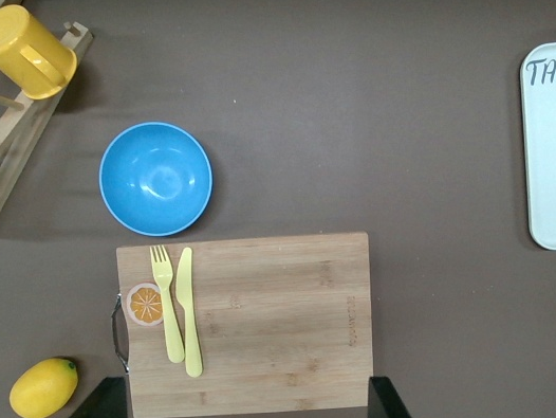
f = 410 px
Operator: Any idea how far the cutting board seen at <243, 323> is from the yellow fork seen at <166, 305>? Answer in cm.
Robot: 10.4
Operator: camera to the yellow fork seen at <166, 305> distance pls
Answer in cm.
Robot: 52.7
Operator: Does the cutting board seen at <243, 323> sit beyond the 100 centimeters mark from the camera?
Robot: nope
Operator: In this photo, does the blue bowl seen at <155, 179> lie less than 99 centimeters from the point the shot was taken from?
Robot: yep
Operator: Give the 3D distance separating the blue bowl seen at <155, 179> and the point at <88, 378>. Answer in cm.
Robot: 29.2
Operator: Distance of the point at <242, 195> from the lens? Answer in cm.
Robot: 54.1
